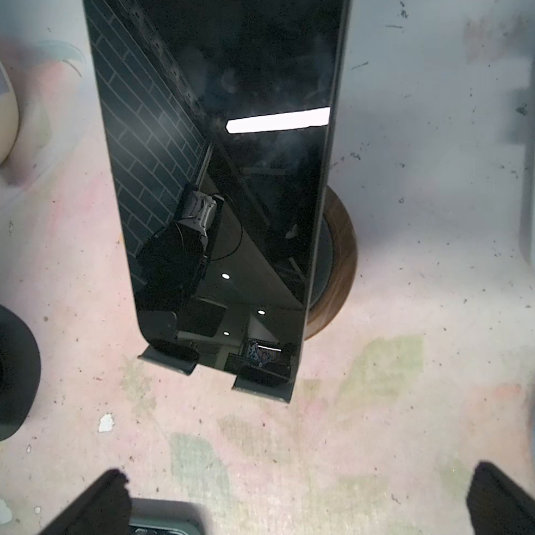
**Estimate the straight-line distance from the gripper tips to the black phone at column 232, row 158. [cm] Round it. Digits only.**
9

